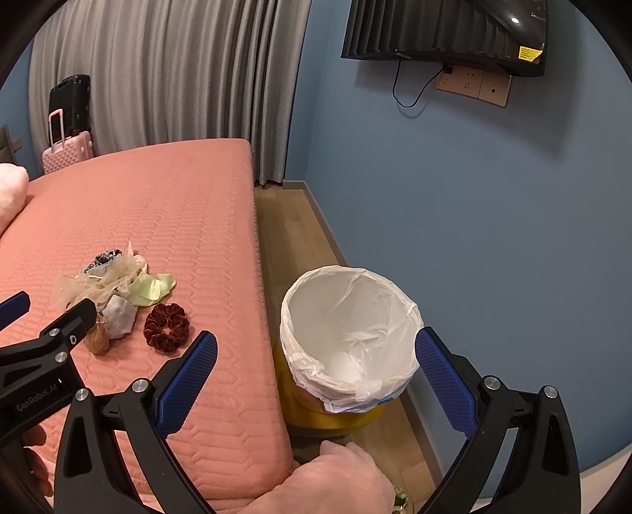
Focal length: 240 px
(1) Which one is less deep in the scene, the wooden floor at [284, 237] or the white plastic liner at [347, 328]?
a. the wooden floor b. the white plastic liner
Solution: b.
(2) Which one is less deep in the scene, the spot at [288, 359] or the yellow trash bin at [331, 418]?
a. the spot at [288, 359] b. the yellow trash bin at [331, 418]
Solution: a.
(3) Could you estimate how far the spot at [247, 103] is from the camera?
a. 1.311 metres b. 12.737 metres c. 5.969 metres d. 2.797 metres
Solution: a.
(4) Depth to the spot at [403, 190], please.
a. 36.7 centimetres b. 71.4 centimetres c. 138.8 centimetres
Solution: b.
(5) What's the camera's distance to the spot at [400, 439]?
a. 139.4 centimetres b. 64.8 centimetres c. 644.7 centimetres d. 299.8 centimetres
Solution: b.
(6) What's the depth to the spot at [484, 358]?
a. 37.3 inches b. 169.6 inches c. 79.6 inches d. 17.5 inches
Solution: d.
